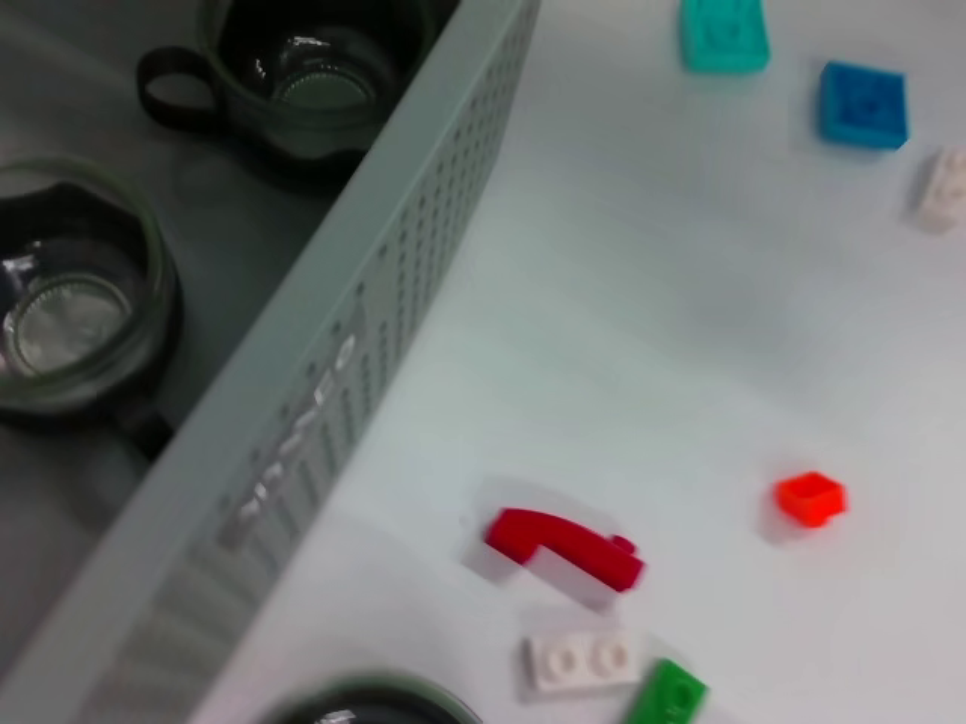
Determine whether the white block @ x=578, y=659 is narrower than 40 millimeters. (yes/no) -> yes
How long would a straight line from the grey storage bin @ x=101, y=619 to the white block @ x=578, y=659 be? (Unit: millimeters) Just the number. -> 179
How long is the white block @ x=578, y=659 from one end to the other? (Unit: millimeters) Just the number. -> 37
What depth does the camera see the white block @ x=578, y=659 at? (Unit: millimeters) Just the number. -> 278
